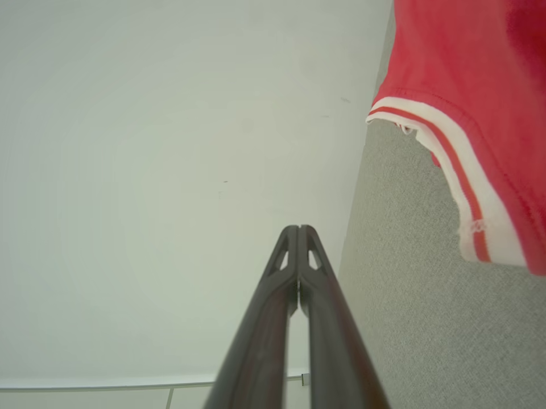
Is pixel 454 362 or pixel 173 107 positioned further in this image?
pixel 173 107

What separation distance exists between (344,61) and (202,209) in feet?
1.36

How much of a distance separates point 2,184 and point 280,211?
57.2cm

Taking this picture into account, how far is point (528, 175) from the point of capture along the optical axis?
66 mm

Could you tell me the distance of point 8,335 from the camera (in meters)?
0.87

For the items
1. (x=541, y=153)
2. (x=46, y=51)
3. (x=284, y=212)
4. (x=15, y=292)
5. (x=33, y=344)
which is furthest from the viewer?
(x=33, y=344)

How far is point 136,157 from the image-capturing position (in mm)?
577

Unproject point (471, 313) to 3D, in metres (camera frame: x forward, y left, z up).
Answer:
(0.157, -0.122, -0.068)

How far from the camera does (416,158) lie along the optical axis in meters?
0.23

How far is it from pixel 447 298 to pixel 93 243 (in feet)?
2.48

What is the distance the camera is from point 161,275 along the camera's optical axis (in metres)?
0.75

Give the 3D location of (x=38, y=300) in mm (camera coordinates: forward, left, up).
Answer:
(793, 617, -255)

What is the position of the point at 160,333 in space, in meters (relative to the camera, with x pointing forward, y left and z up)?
(0.882, 0.336, -0.389)

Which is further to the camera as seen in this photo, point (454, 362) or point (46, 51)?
point (46, 51)

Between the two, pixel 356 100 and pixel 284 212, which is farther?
pixel 284 212

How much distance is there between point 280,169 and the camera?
1.944 ft

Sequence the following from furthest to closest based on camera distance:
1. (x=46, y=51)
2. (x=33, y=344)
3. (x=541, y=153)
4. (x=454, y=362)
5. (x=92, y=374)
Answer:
1. (x=92, y=374)
2. (x=33, y=344)
3. (x=46, y=51)
4. (x=454, y=362)
5. (x=541, y=153)

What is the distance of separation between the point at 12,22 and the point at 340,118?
549mm

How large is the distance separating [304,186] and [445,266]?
17.33 inches

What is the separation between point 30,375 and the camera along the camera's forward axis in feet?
3.12

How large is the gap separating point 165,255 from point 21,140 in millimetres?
356

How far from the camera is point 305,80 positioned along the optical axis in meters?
0.49

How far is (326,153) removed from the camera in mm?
568
